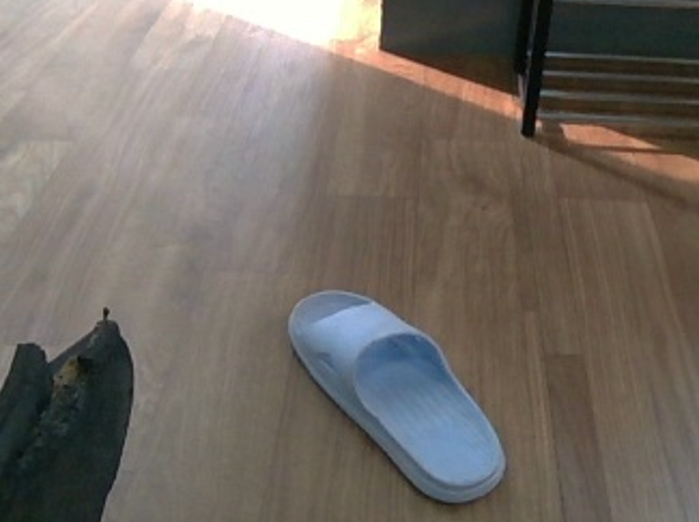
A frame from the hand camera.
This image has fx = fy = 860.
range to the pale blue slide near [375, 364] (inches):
28.8
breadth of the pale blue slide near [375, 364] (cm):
9.2
